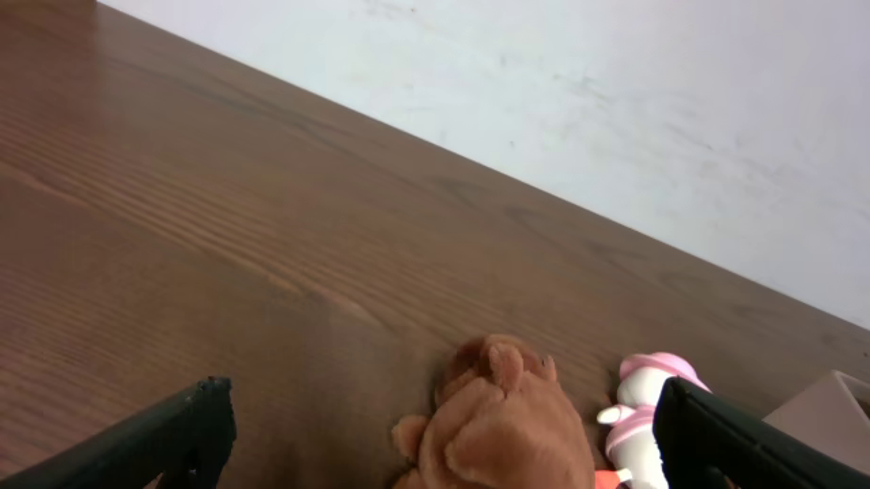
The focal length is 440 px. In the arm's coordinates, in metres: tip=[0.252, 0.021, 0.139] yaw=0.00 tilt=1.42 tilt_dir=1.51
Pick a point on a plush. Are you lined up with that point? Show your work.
Plush: pixel (499, 439)
Spot straight below the gripper: below the image
Error right in the image ~ 0.056 m
Error up in the image ~ 0.044 m
Image right, in the arm's axes = (cos(yaw), sin(yaw)) = (cos(0.00), sin(0.00)) = (1.000, 0.000)
Image up, in the arm's axes = (-sin(yaw), cos(yaw)) = (0.000, 1.000)
Move = error right * image right + error up * image up = 0.056 * (1.000, 0.000) + 0.044 * (0.000, 1.000) = (0.056, 0.044) m
Goal = tip + move = (0.252, 0.021) + (0.056, 0.044) = (0.308, 0.065) m
Length of the move = sqrt(0.056**2 + 0.044**2) = 0.071 m
Lined up (within 0.02 m)? 0.071 >= 0.02, so no
